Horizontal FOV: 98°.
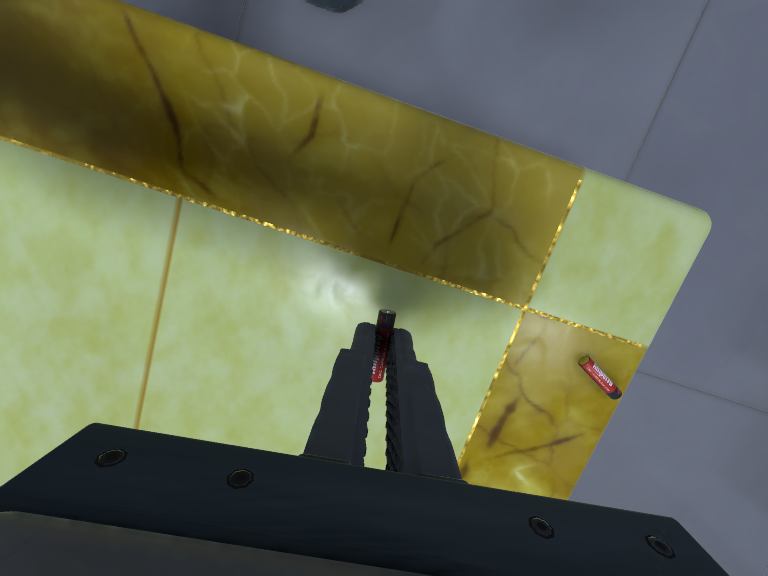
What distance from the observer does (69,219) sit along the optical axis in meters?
0.256

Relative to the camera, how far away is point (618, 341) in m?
0.276

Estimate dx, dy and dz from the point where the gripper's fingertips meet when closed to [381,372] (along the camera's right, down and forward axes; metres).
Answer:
(0.000, 0.016, -0.005)

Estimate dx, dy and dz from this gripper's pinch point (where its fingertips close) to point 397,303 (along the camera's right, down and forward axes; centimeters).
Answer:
(1.3, -2.2, 6.4)

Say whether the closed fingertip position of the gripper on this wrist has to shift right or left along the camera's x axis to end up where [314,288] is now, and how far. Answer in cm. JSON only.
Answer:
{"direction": "left", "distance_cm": 5.4}

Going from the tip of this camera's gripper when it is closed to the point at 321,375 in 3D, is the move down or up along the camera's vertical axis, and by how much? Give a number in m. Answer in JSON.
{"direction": "down", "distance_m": 0.040}

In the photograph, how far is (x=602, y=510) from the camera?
0.073m

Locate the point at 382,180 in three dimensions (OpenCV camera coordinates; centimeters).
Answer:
(-0.1, -8.0, 25.0)

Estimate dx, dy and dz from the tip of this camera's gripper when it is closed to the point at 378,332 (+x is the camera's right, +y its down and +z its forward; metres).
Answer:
(-0.001, -0.008, -0.010)

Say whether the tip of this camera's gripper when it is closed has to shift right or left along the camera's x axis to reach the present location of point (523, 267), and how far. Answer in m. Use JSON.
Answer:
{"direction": "right", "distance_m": 0.111}

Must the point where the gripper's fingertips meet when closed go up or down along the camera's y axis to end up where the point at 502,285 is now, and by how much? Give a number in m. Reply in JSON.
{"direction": "up", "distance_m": 0.036}

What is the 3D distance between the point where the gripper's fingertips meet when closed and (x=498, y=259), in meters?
0.121

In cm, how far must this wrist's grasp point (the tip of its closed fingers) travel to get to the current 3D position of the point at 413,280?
7.7

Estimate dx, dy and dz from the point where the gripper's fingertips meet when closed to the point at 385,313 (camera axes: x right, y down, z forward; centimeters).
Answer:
(0.3, -2.0, -1.2)

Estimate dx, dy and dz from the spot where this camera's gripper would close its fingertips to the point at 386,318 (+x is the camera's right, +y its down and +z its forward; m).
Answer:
(0.003, -0.017, -0.013)

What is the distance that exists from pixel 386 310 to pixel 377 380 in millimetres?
43

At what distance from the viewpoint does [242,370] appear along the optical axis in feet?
0.927

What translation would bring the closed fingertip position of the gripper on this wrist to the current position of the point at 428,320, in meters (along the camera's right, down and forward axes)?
(0.038, -0.008, 0.067)
